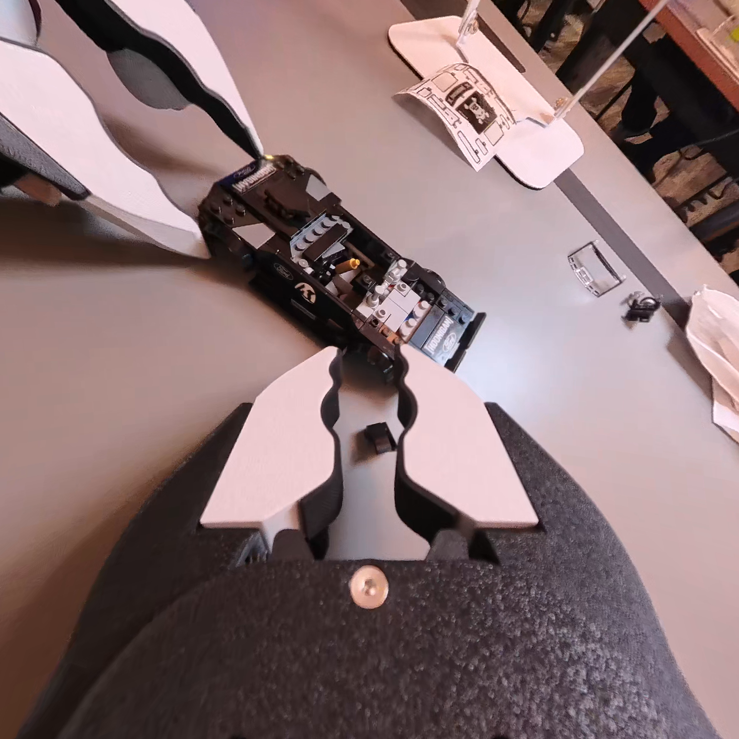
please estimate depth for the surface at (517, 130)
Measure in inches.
13.1 inches

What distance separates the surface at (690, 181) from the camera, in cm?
248.7 centimeters

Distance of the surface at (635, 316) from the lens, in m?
0.288 meters

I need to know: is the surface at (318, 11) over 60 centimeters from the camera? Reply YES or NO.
NO

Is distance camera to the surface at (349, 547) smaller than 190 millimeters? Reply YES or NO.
YES

